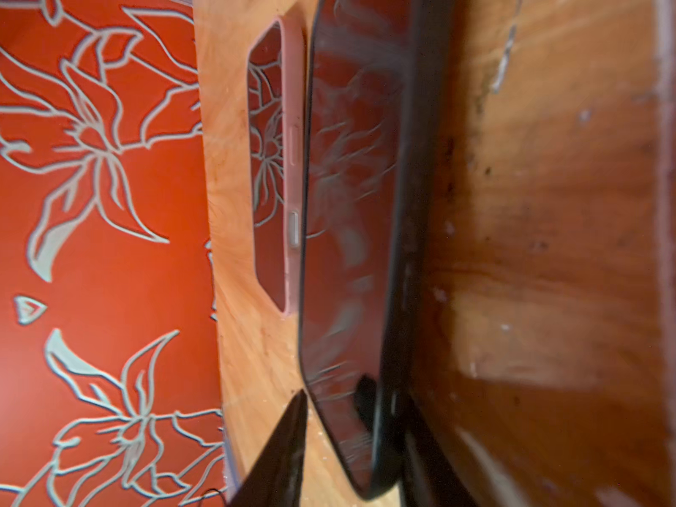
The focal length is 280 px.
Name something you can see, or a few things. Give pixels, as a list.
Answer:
- black-rimmed phone (349, 219)

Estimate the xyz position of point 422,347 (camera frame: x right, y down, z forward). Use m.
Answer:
(0.027, 0.028, 0.090)

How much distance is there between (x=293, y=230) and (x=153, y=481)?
0.697 m

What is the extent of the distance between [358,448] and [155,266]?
1.831ft

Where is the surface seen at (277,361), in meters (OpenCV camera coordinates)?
(-0.047, 0.079, 0.230)

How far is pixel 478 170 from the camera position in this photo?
0.220ft

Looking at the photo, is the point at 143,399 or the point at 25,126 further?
the point at 143,399

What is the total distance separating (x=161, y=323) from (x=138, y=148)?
29.5 centimetres

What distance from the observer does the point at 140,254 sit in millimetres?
518

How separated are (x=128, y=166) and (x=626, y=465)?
0.623 m

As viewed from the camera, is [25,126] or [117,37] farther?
[117,37]

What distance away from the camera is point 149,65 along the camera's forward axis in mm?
485

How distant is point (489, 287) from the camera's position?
2.67 inches

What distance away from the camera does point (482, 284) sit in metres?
0.069

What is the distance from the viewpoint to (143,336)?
540mm

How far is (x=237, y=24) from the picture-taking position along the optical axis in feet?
0.793

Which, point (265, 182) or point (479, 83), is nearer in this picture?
point (479, 83)

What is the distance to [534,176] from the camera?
0.057 metres
